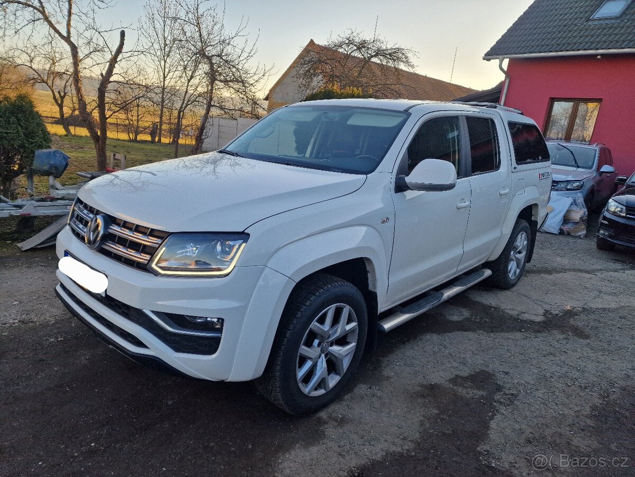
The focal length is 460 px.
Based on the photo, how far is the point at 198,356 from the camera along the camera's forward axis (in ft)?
7.20

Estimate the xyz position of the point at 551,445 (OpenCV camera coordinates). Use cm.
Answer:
(137, 121, 268)

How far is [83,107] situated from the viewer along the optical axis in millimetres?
7719

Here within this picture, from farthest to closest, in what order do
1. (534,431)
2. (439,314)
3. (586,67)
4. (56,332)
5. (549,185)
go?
(586,67)
(549,185)
(439,314)
(56,332)
(534,431)

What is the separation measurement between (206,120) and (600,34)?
10219 millimetres

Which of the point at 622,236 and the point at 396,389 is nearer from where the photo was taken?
the point at 396,389

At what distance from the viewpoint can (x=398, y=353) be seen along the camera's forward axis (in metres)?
3.63

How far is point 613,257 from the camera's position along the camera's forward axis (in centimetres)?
735

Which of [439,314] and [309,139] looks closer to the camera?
[309,139]

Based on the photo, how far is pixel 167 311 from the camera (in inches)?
85.3

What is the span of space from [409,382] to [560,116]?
40.4 feet

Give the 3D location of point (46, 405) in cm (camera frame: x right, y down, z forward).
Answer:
(-157, 97, 266)

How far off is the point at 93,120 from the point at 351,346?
7.20m

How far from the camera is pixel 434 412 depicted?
2904 millimetres

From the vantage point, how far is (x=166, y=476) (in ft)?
7.31

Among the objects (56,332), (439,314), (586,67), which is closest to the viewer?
(56,332)

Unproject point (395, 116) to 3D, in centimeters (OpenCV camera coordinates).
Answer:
(57, -89, 337)

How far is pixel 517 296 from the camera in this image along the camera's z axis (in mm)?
5117

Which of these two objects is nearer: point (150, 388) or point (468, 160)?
point (150, 388)

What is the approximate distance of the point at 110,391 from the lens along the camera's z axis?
9.27ft

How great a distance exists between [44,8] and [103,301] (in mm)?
6780

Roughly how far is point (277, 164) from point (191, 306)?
140cm

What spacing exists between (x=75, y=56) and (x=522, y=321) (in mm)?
7655
